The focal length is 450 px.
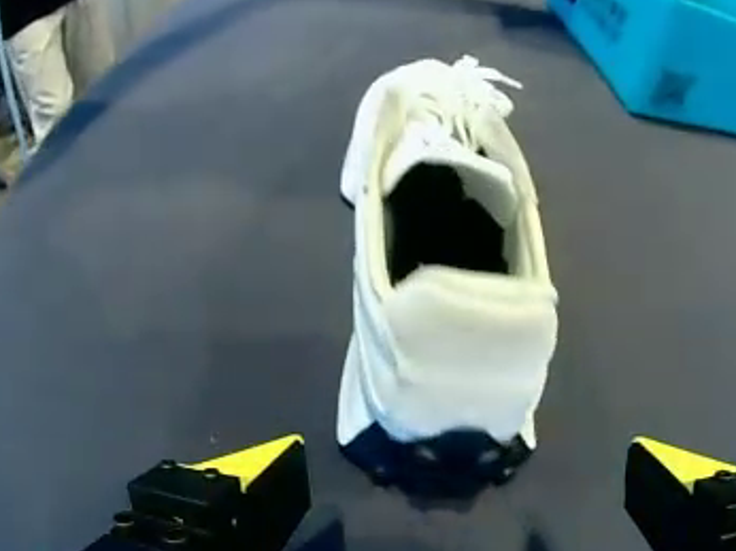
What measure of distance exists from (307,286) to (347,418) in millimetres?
88

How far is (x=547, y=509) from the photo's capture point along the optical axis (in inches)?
6.85

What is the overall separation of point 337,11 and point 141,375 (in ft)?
1.730

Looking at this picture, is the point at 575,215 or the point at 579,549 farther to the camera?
the point at 575,215

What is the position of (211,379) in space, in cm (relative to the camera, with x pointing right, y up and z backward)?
(-8.5, -5.4, -22.5)

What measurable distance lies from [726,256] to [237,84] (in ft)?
1.565

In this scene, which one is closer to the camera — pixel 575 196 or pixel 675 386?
pixel 675 386

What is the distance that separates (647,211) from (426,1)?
47.8cm

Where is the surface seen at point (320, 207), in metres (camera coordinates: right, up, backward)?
(-0.033, 0.045, -0.300)

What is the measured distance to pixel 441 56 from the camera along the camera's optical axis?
0.445 metres

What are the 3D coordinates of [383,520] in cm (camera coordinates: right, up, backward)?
(0.2, -10.8, -17.9)

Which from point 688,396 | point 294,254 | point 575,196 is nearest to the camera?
point 688,396

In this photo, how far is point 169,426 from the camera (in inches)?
8.22

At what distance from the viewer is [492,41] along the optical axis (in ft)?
1.566

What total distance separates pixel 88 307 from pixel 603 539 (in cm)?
32.5

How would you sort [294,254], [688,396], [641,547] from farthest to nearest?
[294,254], [688,396], [641,547]

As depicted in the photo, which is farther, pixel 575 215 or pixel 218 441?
pixel 575 215

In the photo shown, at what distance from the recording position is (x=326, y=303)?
252 millimetres

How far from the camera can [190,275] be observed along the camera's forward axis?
0.269 meters

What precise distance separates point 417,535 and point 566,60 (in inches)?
20.28

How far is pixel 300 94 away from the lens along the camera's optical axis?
0.398 m

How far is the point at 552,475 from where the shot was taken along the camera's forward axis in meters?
0.184

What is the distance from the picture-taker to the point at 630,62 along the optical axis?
1.214 ft
